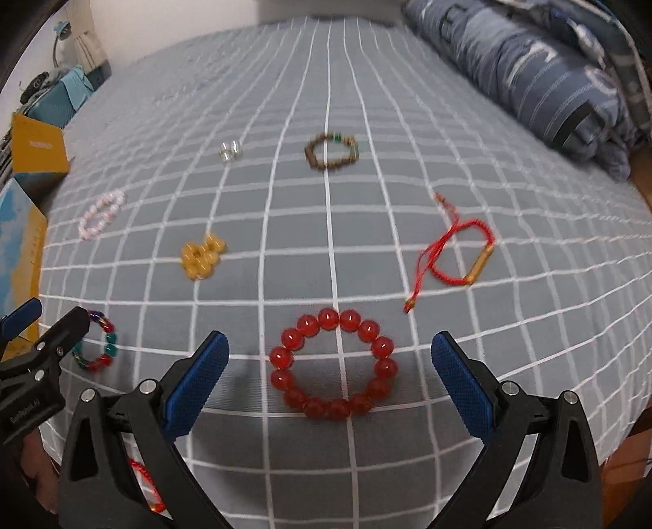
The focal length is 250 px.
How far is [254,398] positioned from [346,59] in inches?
26.93

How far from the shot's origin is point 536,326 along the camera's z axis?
149mm

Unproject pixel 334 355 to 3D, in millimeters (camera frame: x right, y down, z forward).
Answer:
(1, 55, 148)

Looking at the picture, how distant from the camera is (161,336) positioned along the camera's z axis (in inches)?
5.56

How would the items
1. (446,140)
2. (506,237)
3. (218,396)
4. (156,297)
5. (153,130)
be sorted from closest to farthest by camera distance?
(218,396) → (156,297) → (506,237) → (446,140) → (153,130)

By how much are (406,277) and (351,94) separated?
327mm

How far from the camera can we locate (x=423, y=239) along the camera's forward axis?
0.185m

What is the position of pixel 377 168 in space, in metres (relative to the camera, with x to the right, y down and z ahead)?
(0.042, -0.092, 0.223)

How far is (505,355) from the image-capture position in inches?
5.58

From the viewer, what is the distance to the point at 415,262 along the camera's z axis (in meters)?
0.176

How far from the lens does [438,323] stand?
0.508 feet

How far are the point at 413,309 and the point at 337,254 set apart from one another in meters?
0.065

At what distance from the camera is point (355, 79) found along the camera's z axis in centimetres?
38.4

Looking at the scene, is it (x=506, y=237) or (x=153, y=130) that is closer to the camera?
(x=506, y=237)

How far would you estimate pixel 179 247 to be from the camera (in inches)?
6.94

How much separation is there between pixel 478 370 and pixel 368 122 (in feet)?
0.966

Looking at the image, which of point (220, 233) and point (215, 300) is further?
point (220, 233)

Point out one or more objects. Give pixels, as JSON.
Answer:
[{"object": "red cord bracelet", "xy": [459, 254]}, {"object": "red bead bracelet", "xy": [333, 364]}, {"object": "brown bracelet", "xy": [332, 153]}]
